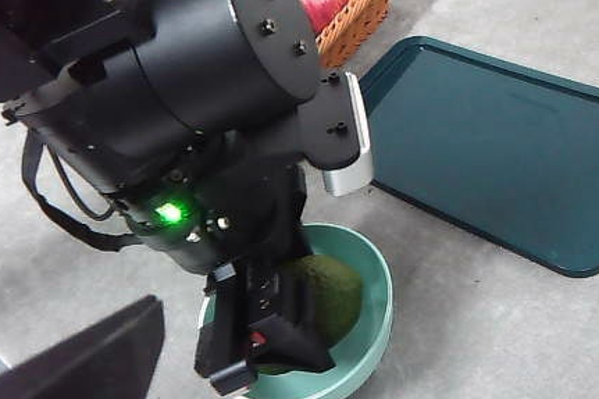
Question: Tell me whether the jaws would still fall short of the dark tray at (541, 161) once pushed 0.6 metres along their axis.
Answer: no

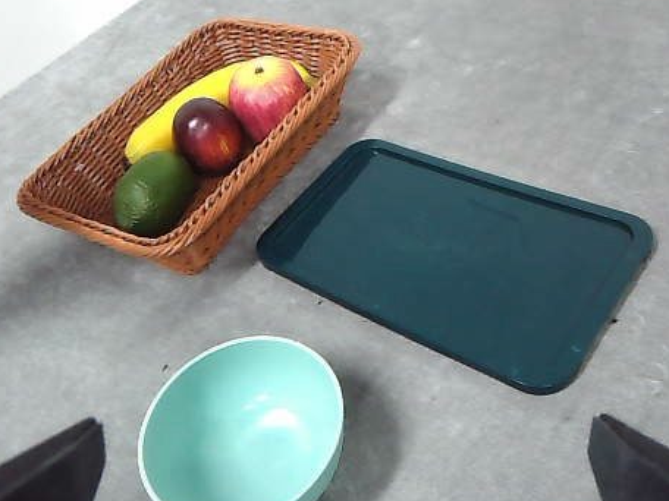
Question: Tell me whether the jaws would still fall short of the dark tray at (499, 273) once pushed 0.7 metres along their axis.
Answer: no

